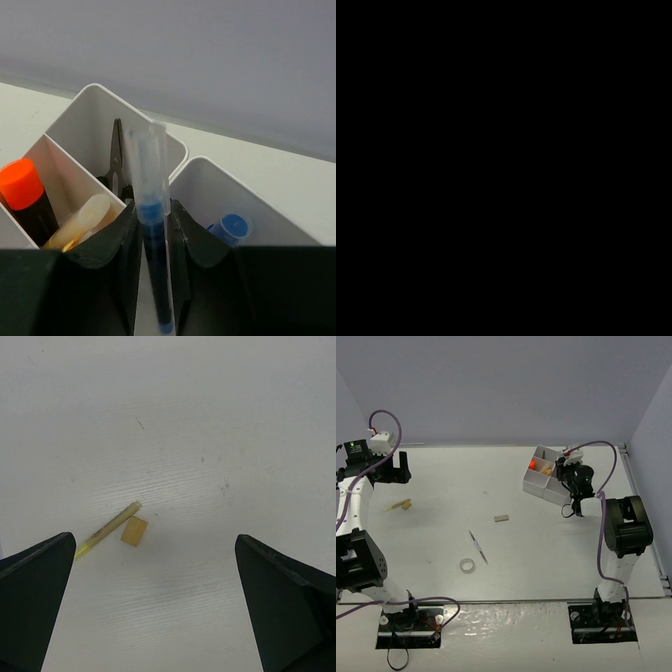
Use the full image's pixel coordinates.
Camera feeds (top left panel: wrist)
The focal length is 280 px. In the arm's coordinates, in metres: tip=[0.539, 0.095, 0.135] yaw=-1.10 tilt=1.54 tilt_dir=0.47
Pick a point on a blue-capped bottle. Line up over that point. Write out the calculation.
Blue-capped bottle: at (234, 227)
Where the gripper would land: (141, 279)
Error right in the image ≈ 0.042 m
Error up in the image ≈ -0.012 m (measured in the arm's xy plane; from this camera angle, the point appears above the landing spot)
Image right, in the arm's axes = (cos(yaw), sin(yaw)) = (cos(-1.10), sin(-1.10)) = (0.454, -0.891)
Image up, in the arm's axes = (-sin(yaw), cos(yaw)) = (0.891, 0.454)
Move = error right × image right + error up × image up = 0.042 × (0.454, -0.891) + (-0.012) × (0.891, 0.454) = (0.008, -0.043) m
Goal = tip + move = (0.539, 0.095) + (0.008, -0.043) = (0.547, 0.052) m
Length of the move = √(0.008² + (-0.043)²) = 0.044 m
Lined up before the move (within 0.02 m)? 0.044 ≥ 0.02, so no
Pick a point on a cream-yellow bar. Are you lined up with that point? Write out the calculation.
Cream-yellow bar: at (80, 219)
Where the gripper would land: (141, 279)
Error right in the image ≈ -0.042 m
Error up in the image ≈ 0.003 m
Image right, in the arm's axes = (cos(yaw), sin(yaw)) = (cos(-1.10), sin(-1.10)) = (0.454, -0.891)
Image up, in the arm's axes = (-sin(yaw), cos(yaw)) = (0.891, 0.454)
Move = error right × image right + error up × image up = -0.042 × (0.454, -0.891) + 0.003 × (0.891, 0.454) = (-0.016, 0.039) m
Goal = tip + move = (0.539, 0.095) + (-0.016, 0.039) = (0.523, 0.134) m
Length of the move = √((-0.016)² + 0.039²) = 0.042 m
Lined up (within 0.02 m)? 0.042 ≥ 0.02, so no
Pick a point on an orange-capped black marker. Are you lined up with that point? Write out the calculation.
Orange-capped black marker: at (20, 187)
Where the gripper would land: (141, 279)
Error right in the image ≈ -0.087 m
Error up in the image ≈ 0.027 m
Image right, in the arm's axes = (cos(yaw), sin(yaw)) = (cos(-1.10), sin(-1.10)) = (0.454, -0.891)
Image up, in the arm's axes = (-sin(yaw), cos(yaw)) = (0.891, 0.454)
Move = error right × image right + error up × image up = -0.087 × (0.454, -0.891) + 0.027 × (0.891, 0.454) = (-0.015, 0.090) m
Goal = tip + move = (0.539, 0.095) + (-0.015, 0.090) = (0.524, 0.185) m
Length of the move = √((-0.015)² + 0.090²) = 0.091 m
Lined up (within 0.02 m)? 0.091 ≥ 0.02, so no
